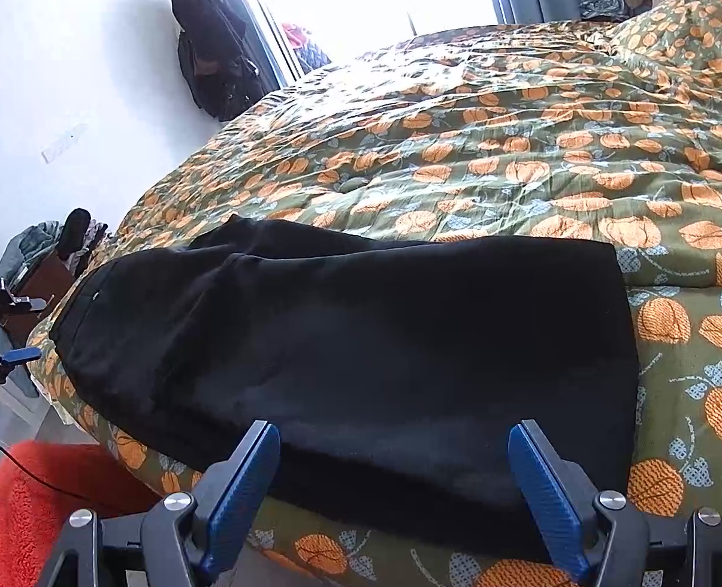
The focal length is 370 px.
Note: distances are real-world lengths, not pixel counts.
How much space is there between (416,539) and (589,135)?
0.43 m

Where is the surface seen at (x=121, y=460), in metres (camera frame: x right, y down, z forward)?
(-0.220, 0.142, 0.255)

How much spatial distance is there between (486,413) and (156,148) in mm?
2646

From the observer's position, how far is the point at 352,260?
0.24 m

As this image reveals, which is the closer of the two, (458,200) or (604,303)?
(604,303)

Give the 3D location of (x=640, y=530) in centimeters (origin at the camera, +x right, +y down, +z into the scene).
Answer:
(5.8, 4.9, 4.8)

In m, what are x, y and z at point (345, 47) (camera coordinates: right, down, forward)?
(-0.190, -2.250, 2.821)

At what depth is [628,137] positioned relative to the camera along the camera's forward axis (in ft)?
1.01

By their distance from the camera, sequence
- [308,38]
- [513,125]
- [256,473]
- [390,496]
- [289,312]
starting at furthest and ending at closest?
[308,38] > [513,125] > [289,312] > [390,496] > [256,473]

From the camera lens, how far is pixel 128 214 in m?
0.91

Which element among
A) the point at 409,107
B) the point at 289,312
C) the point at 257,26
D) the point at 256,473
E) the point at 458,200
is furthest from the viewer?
the point at 257,26

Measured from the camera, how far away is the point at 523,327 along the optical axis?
0.18 meters

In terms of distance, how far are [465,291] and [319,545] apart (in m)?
0.16

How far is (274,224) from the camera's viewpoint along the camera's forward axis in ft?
1.11

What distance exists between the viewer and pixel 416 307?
0.21 metres

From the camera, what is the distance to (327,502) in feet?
0.50

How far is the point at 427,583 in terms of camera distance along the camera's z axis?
0.390 ft

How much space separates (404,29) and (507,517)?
9.773ft

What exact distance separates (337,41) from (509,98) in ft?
10.17

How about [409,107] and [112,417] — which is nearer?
[112,417]

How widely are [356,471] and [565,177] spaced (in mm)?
301

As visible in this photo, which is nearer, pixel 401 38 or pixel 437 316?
pixel 437 316

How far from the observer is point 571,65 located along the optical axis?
0.59m
